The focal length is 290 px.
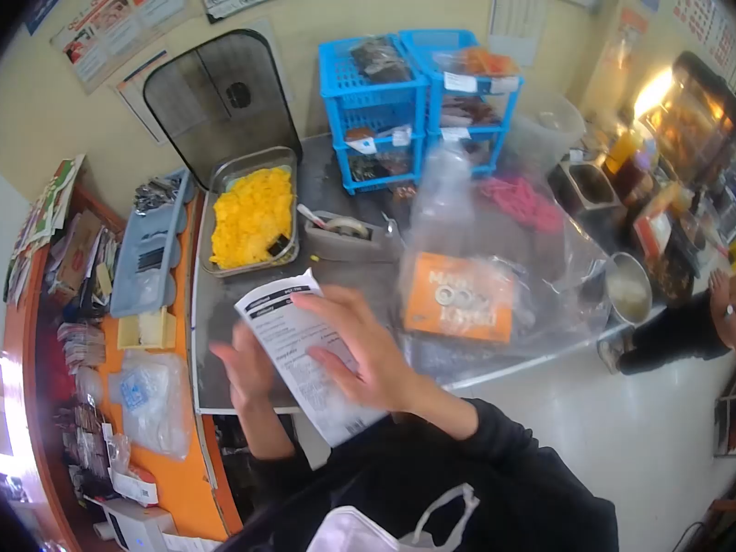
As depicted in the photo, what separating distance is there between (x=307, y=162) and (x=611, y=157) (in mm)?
1060

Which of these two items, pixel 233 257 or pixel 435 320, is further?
pixel 233 257

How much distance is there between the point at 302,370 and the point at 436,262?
0.41 metres

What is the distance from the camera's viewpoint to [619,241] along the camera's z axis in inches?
24.61

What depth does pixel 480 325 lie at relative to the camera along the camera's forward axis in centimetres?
53.5

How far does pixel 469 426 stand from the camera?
0.29 metres

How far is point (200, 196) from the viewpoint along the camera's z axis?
854 mm

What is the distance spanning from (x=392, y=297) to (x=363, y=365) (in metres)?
0.36

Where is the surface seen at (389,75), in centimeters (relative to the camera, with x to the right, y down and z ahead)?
(4.0, -41.4, 48.2)

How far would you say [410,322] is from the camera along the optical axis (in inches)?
22.20

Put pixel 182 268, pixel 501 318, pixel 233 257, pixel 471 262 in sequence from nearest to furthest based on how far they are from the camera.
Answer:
pixel 501 318
pixel 471 262
pixel 233 257
pixel 182 268

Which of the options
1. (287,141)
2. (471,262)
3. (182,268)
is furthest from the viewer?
(287,141)

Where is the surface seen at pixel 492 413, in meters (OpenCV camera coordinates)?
(0.160, 0.179, 0.312)

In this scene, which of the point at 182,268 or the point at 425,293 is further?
the point at 182,268

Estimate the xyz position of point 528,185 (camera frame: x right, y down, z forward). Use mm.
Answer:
(431, -245, 655)

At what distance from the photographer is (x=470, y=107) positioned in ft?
1.89

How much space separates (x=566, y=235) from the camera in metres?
0.30

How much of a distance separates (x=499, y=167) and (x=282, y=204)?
59.6cm

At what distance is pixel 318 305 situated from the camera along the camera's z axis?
0.786ft

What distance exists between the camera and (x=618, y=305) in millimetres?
531

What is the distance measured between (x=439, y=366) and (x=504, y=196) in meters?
0.47

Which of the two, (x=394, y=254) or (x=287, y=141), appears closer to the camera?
(x=394, y=254)

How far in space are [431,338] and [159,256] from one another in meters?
0.77
